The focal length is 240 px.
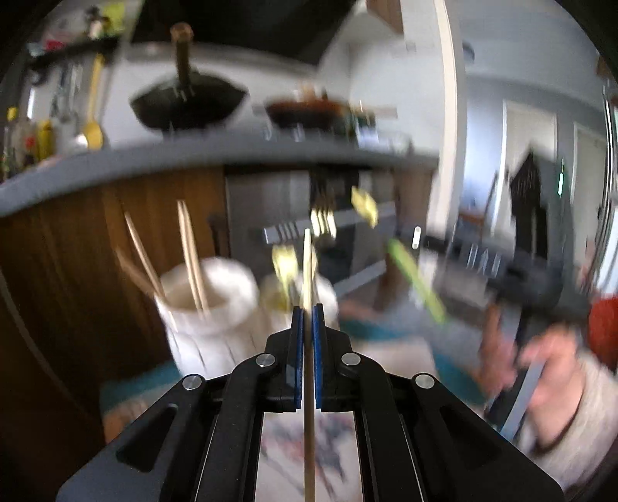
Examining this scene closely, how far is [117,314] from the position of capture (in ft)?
1.006

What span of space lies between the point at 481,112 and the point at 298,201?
3.591 meters

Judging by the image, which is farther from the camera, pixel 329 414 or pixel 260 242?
pixel 260 242

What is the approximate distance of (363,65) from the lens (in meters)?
1.080

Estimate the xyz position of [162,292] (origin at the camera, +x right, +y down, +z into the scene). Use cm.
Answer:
(-10.9, 2.8, 15.1)

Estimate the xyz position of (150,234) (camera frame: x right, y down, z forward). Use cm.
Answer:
(-25.5, -3.3, 32.1)

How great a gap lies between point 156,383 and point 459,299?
157.7 cm

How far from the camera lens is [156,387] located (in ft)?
0.709

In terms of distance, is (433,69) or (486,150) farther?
(486,150)

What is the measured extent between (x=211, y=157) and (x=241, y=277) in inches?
9.25

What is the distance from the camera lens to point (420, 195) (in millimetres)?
963

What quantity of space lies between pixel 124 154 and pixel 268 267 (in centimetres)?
36.9

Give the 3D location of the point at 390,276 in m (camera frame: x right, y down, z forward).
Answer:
(0.354, 0.094, 0.988)

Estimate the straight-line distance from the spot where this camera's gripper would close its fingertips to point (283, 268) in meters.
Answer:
0.127

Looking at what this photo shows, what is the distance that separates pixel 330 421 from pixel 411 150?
1.185 meters

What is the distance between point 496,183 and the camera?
2422 mm

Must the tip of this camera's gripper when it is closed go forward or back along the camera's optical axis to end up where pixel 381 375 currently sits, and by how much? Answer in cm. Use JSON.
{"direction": "back", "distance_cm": 6.2}

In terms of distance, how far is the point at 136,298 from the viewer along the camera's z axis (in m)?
0.328

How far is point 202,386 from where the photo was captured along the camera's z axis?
0.063m

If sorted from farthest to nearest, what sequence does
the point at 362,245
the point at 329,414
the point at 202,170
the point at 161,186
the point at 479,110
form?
the point at 479,110
the point at 362,245
the point at 202,170
the point at 161,186
the point at 329,414

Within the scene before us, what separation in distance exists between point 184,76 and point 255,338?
1.649ft

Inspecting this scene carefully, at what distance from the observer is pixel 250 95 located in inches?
33.96

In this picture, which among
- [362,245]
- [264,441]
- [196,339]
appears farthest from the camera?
[362,245]

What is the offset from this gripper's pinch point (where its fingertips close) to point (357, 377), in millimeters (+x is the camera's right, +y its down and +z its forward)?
(16, 6, -60)

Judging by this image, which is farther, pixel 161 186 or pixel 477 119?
pixel 477 119

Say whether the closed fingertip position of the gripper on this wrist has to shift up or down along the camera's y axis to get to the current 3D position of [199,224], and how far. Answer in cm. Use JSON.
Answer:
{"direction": "up", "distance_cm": 8.8}

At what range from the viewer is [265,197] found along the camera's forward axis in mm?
453
